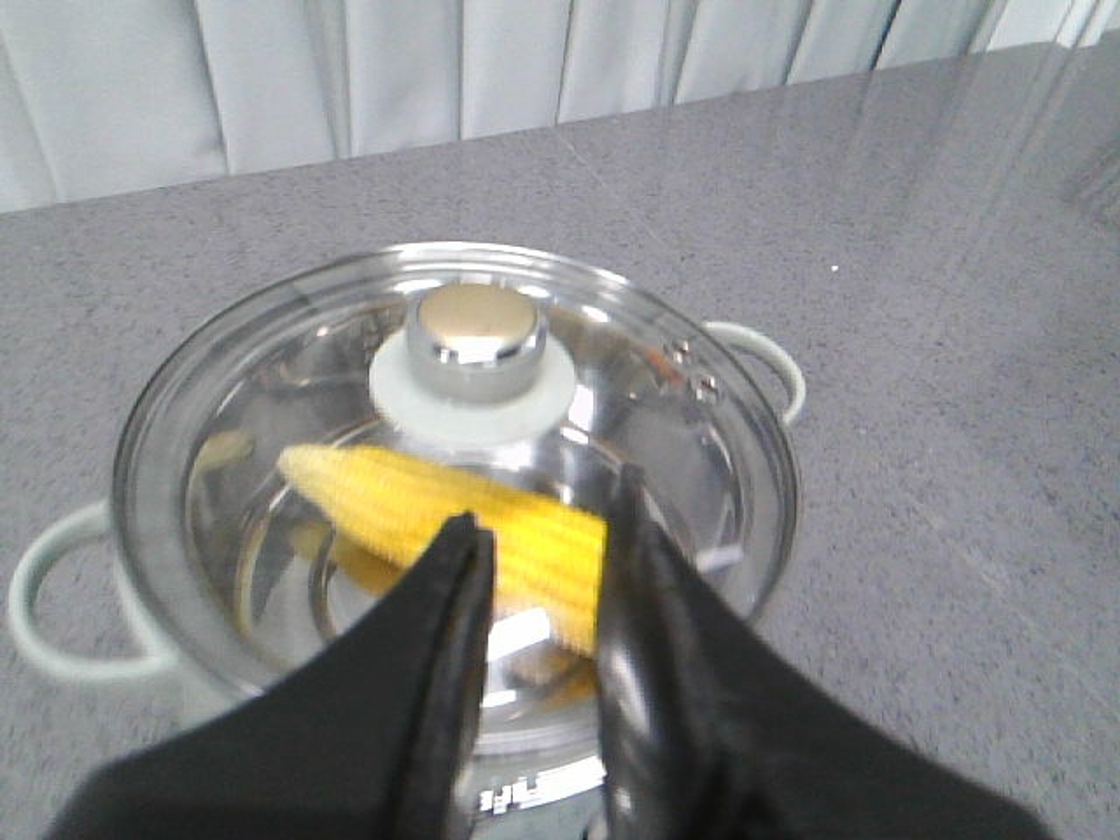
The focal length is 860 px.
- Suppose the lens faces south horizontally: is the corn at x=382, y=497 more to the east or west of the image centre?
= east
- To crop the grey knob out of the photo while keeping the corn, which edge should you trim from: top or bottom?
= top
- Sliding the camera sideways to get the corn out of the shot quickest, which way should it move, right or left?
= right
